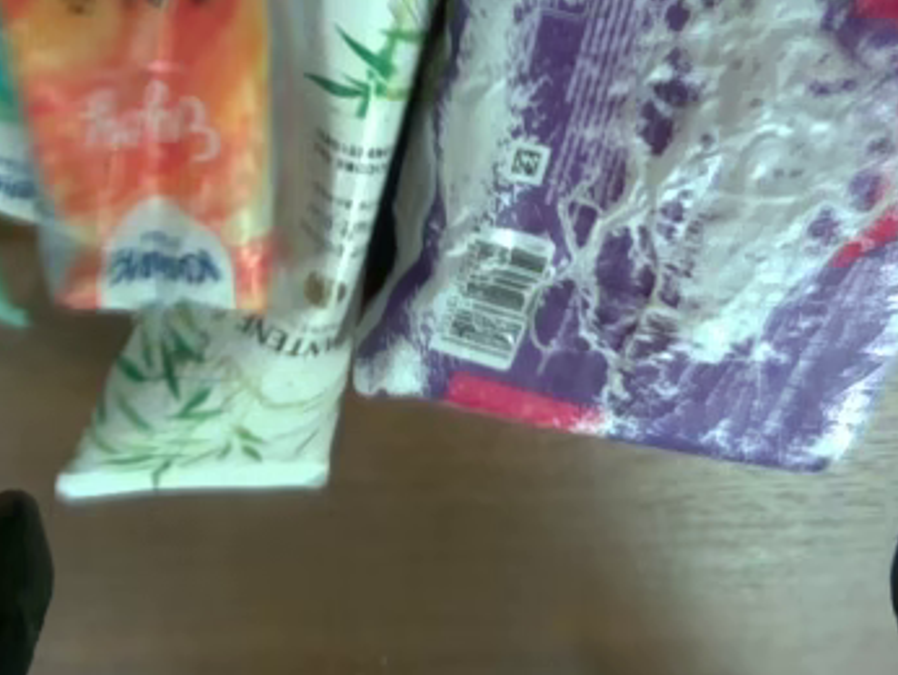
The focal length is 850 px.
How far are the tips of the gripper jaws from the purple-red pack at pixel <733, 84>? About 106 mm
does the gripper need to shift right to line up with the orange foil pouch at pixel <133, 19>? No
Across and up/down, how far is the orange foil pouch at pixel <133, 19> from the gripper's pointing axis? Left: 60 mm and up: 43 mm
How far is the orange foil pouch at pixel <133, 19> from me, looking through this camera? About 153 mm
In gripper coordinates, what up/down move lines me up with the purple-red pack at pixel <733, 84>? Up: 30 mm
